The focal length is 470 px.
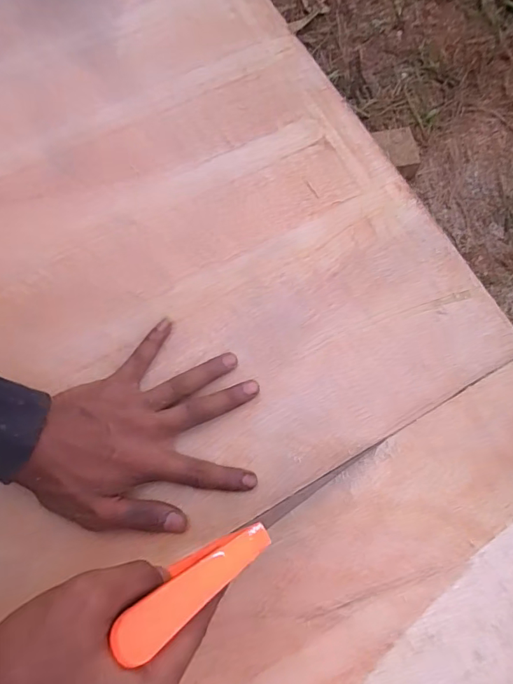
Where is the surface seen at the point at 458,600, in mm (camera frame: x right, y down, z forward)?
(148, 188, 334)

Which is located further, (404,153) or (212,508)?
(404,153)

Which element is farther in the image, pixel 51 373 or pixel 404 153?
pixel 404 153

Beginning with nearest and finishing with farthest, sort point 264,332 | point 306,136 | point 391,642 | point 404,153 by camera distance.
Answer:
point 391,642, point 264,332, point 306,136, point 404,153

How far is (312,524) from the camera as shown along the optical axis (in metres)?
0.36

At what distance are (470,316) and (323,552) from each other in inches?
9.19

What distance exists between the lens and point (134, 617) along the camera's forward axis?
0.23m

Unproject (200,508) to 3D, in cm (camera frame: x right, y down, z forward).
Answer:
(-4.3, 13.1, 37.4)

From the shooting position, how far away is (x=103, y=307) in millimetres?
425

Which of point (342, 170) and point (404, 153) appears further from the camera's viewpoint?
point (404, 153)

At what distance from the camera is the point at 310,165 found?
0.45 m

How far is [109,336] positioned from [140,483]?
0.420ft

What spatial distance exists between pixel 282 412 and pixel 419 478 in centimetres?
12.0

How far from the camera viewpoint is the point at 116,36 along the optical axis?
49.9cm

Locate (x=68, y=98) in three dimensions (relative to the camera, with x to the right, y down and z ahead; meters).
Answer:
(-0.186, -0.243, 0.484)

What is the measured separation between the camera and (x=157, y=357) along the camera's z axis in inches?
16.11

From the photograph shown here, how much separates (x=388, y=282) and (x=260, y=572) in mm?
263

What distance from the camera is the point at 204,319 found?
415 mm

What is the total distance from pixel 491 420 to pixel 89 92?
1.596 ft

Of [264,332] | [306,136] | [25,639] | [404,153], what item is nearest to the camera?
[25,639]

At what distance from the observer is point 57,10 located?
0.52 metres

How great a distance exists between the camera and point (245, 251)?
1.423 ft

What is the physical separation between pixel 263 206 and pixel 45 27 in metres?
0.31
